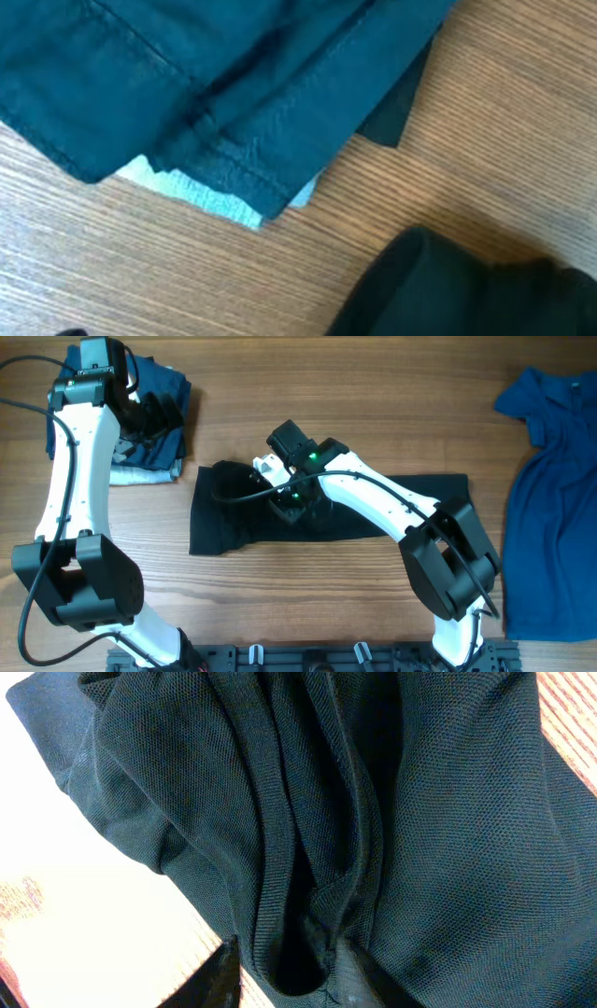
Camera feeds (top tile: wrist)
<question>Along the viewing direction, how far away is point (53, 209)?</question>
<answer>10.3 inches</answer>
<question>Which of these is closer to the viewer: point (254, 156) or point (496, 44)?</question>
<answer>point (254, 156)</answer>
<question>How far does the camera sit from point (445, 61)?</question>
<answer>9.8 inches</answer>
<question>camera to point (59, 316) distance pls</question>
<answer>10.7 inches</answer>
<question>Is point (524, 21) less than 4 inches from the camera?</question>
<answer>no</answer>
<question>Distance of point (30, 265) from the lens?</question>
<answer>10.5 inches</answer>
